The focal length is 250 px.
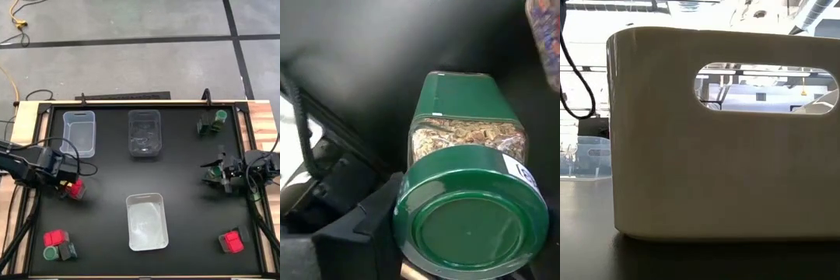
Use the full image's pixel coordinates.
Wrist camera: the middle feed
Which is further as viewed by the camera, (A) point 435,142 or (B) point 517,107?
(B) point 517,107

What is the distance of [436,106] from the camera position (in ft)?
0.329

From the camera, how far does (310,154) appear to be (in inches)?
5.97

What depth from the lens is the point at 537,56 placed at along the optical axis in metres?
0.153

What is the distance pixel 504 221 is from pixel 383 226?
3.2 centimetres

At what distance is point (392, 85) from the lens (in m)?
0.179

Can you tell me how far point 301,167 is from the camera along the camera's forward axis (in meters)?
0.197

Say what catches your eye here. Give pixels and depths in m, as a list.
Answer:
- green-lidded jar (470,210): 0.067 m

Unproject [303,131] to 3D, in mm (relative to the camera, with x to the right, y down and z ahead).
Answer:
(-66, -5, 147)

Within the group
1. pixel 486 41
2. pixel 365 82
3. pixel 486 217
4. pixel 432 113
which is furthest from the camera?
pixel 365 82

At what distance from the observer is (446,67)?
0.545 feet

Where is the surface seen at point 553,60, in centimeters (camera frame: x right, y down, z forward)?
(7.2, -4.3, 13.2)

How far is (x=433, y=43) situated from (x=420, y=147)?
9.7cm

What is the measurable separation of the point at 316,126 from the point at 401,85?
6.4 cm

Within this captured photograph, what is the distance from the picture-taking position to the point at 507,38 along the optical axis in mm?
150

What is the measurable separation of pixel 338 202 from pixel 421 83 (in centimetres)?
9.4

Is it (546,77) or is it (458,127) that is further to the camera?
(546,77)

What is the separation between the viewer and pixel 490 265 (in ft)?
0.244
